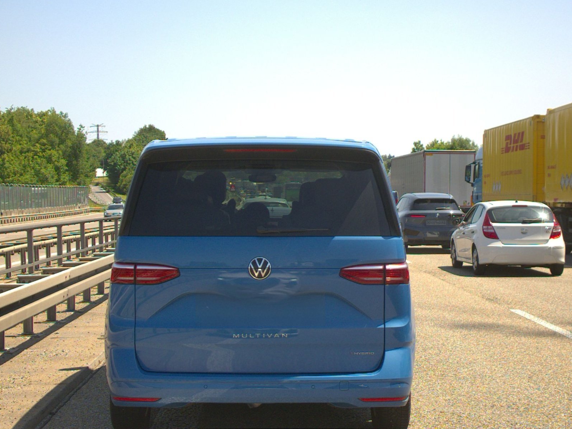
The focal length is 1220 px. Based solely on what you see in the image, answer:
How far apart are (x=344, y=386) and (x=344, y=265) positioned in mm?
683

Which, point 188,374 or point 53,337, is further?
point 53,337

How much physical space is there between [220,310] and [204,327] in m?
0.21

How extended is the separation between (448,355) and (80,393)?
13.4ft

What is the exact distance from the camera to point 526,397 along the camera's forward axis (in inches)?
369

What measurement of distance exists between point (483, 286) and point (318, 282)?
1457 centimetres

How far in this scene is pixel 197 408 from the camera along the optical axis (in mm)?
6960

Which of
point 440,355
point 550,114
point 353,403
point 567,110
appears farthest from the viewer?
point 550,114

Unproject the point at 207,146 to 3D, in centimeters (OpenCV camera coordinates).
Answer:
(-50, -44, 785)

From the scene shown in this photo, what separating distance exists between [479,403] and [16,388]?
3456 mm

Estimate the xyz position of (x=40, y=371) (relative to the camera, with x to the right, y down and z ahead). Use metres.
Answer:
(-2.00, 1.28, 10.00)

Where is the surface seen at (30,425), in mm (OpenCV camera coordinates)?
(-1627, 1334, 7789)

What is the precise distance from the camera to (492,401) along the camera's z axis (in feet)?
30.1

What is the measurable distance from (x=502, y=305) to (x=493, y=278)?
590 cm

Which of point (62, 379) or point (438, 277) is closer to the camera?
point (62, 379)

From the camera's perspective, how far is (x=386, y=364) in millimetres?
7086

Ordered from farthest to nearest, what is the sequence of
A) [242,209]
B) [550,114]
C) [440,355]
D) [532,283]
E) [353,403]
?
[550,114], [532,283], [440,355], [242,209], [353,403]

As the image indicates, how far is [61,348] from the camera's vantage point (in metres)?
11.6

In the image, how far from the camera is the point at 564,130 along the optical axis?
111 ft

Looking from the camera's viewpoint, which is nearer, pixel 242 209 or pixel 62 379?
pixel 242 209

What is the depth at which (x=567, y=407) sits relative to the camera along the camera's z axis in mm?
8983

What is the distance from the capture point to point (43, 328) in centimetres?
1250

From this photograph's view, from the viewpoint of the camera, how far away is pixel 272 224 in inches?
297
